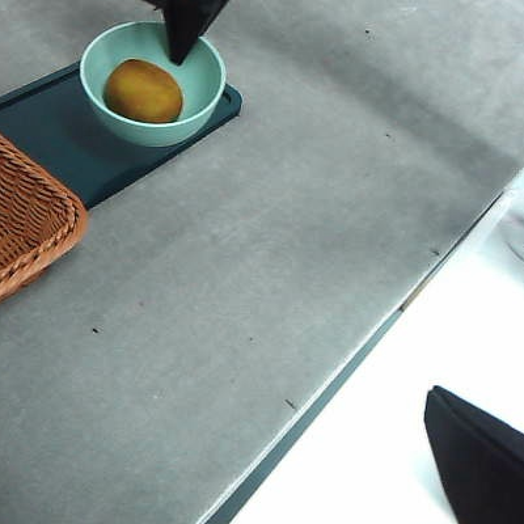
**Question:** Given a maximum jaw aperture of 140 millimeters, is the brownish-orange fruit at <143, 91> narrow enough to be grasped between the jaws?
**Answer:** yes

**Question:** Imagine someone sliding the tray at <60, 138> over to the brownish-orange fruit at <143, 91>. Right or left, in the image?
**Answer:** right

